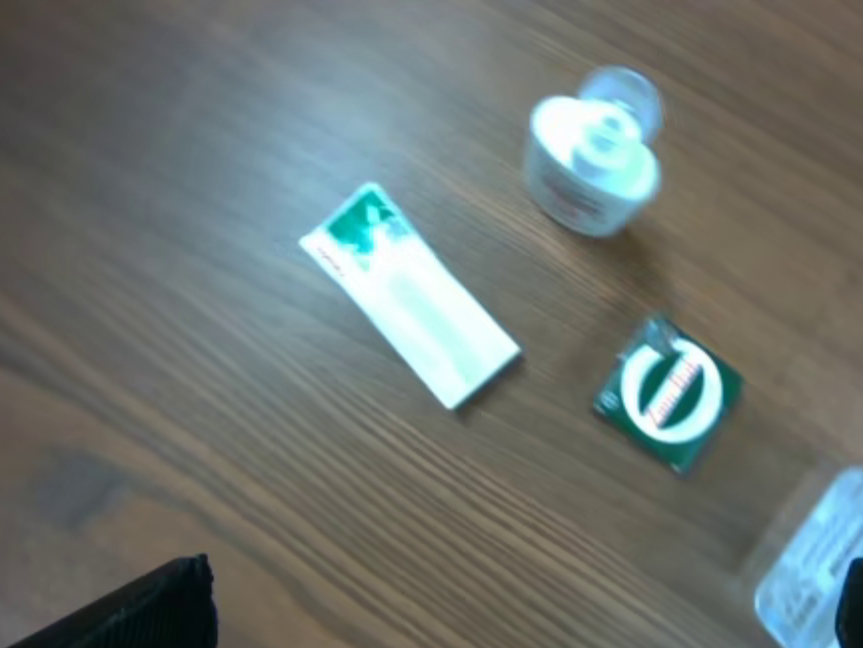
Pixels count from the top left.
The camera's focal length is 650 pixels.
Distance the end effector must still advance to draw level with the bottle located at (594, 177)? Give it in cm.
Roughly 22.0 cm
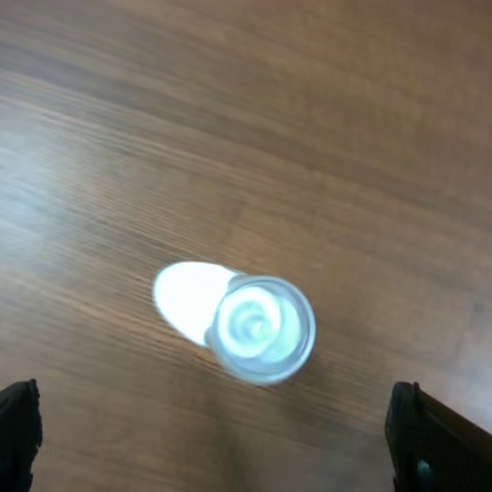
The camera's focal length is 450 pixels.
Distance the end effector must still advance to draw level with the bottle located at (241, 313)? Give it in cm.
Roughly 4.7 cm
